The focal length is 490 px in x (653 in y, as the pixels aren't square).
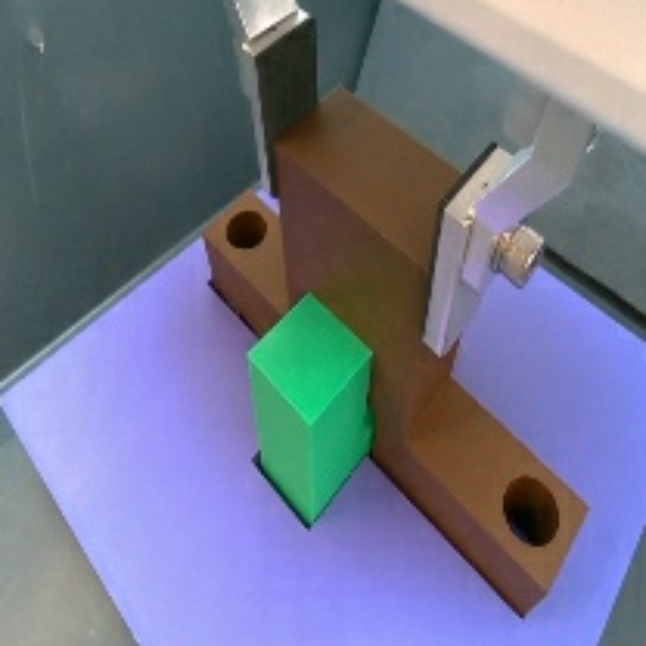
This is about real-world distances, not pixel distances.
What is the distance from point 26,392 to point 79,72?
0.459ft

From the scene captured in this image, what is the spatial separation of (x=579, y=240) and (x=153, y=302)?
276 millimetres

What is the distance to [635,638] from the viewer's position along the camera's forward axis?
0.219m

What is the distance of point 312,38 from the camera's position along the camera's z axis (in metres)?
0.144

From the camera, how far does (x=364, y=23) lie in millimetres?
411

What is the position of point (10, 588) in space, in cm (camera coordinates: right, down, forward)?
(-14.6, 9.3, 22.6)

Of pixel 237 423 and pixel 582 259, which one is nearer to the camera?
pixel 237 423

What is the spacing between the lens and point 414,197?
14.0 cm

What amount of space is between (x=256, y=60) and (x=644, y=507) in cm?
19.6

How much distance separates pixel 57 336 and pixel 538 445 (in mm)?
274

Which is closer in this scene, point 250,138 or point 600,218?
point 600,218

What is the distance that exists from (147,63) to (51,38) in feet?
0.175

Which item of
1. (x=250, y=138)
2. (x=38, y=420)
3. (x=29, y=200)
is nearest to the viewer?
(x=38, y=420)

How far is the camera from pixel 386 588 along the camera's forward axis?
17.7 centimetres

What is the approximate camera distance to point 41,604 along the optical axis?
0.223 m

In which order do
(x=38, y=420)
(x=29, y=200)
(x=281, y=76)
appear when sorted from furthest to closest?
(x=29, y=200)
(x=38, y=420)
(x=281, y=76)

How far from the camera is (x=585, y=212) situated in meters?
0.326

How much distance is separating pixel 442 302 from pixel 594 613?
4.69 inches

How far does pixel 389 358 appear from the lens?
16.0 centimetres

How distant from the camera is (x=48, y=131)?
0.885 ft

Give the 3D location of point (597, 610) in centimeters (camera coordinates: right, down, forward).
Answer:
(10.2, 8.0, 17.3)

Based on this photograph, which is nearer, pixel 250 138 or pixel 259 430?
pixel 259 430

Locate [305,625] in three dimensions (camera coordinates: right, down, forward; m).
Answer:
(-0.006, 0.081, 0.170)
